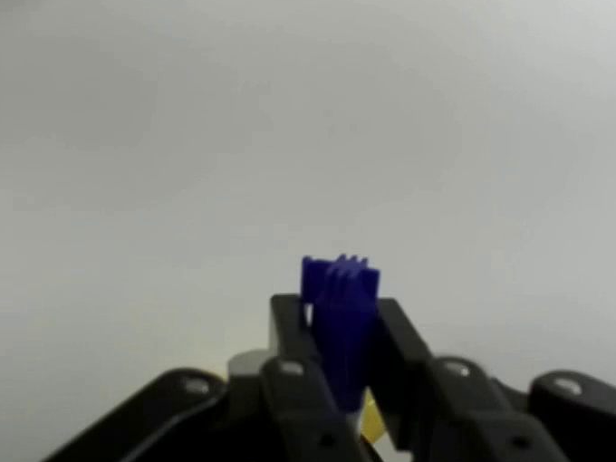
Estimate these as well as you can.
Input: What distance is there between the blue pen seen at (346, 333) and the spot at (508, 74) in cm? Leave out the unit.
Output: 21.3
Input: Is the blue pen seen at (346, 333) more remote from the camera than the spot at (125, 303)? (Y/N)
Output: N
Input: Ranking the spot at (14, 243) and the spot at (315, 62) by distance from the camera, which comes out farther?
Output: spot at (315, 62)
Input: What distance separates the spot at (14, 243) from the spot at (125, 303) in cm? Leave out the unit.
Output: 5.3
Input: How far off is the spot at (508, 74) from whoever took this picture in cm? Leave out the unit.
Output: 32.7
